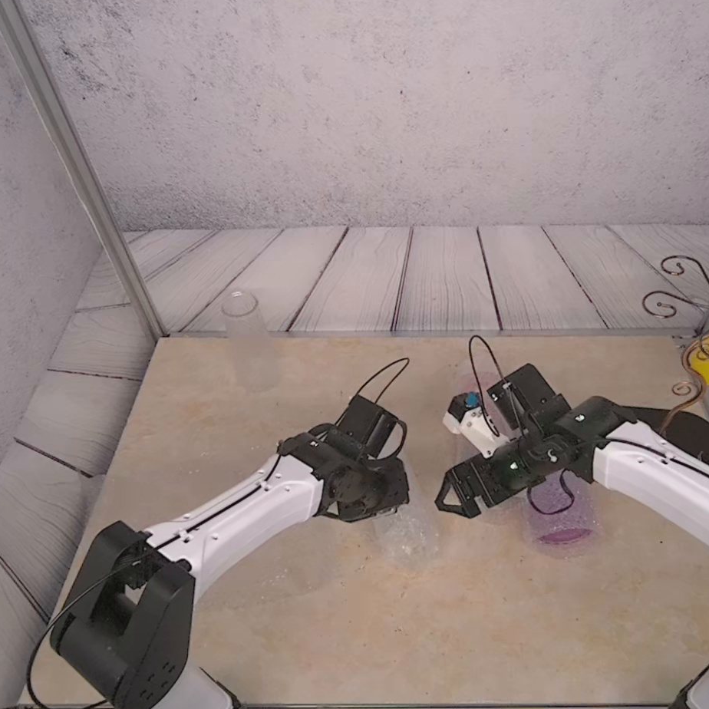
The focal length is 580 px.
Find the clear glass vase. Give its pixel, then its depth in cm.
(246, 330), 102.4 cm
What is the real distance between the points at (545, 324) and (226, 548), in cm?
93.4
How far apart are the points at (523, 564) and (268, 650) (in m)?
0.403
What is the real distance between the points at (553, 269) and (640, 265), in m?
0.167
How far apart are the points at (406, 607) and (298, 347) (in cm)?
58.8
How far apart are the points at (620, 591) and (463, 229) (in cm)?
67.2
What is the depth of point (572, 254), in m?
1.132
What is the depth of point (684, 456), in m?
0.542
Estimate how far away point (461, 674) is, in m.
0.807
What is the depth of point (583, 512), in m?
0.854
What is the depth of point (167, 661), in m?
0.457
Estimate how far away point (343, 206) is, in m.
1.052
